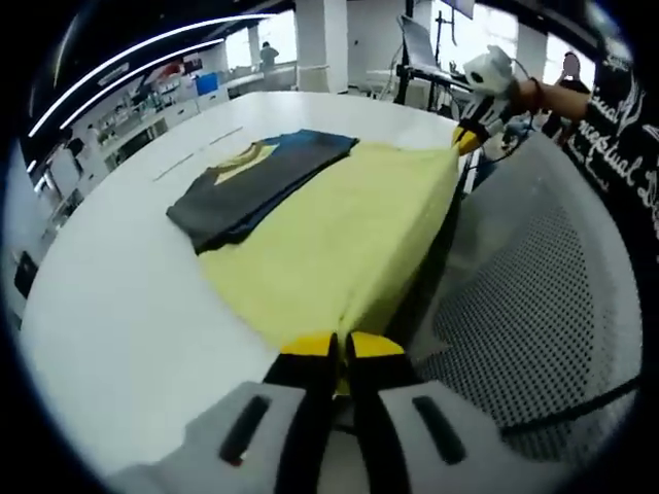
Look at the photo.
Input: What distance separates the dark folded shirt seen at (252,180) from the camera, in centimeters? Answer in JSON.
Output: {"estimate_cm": 30.6}
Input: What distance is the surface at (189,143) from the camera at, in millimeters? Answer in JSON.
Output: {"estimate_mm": 503}
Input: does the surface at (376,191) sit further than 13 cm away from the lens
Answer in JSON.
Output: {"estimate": true}
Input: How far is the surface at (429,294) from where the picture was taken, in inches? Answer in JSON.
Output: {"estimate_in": 7.5}
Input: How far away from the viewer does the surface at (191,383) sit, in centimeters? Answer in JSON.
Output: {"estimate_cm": 13.2}
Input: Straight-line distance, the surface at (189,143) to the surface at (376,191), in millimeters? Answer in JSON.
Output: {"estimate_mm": 623}
